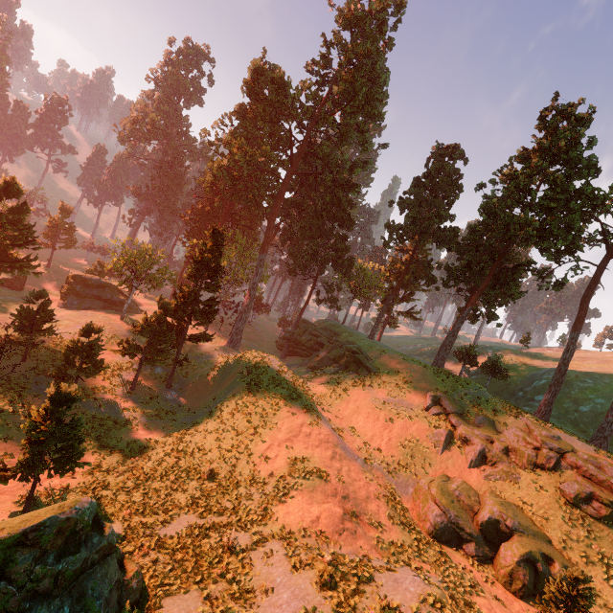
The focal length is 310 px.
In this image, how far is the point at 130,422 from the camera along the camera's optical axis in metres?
23.0

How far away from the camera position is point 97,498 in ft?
50.6

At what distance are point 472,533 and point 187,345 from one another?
33476mm

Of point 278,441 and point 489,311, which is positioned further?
point 489,311

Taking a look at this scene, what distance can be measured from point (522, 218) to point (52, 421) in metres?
38.2

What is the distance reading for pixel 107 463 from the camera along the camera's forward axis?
1836 cm

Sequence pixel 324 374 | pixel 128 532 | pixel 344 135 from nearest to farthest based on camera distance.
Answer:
pixel 128 532
pixel 324 374
pixel 344 135

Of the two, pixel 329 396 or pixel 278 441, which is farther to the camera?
pixel 329 396

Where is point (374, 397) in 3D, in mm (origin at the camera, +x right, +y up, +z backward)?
(6267, -8370, -28047)

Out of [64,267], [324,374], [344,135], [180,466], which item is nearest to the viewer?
[180,466]

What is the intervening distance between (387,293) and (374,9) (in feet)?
135

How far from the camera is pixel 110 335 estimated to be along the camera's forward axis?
1326 inches

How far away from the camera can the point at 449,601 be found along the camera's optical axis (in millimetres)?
11000

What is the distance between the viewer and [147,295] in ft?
202

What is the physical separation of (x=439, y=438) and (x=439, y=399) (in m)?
3.93

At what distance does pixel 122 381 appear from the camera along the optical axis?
91.9 ft

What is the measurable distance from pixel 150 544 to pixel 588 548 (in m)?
22.8

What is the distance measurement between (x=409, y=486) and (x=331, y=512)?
29.2 feet

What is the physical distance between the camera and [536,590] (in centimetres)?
1586

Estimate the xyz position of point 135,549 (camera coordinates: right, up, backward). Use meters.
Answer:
(-6.52, -9.25, -11.68)

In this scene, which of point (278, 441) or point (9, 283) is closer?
point (278, 441)

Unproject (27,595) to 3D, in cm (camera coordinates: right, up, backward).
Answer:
(-646, -668, -709)

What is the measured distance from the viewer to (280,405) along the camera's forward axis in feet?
76.4
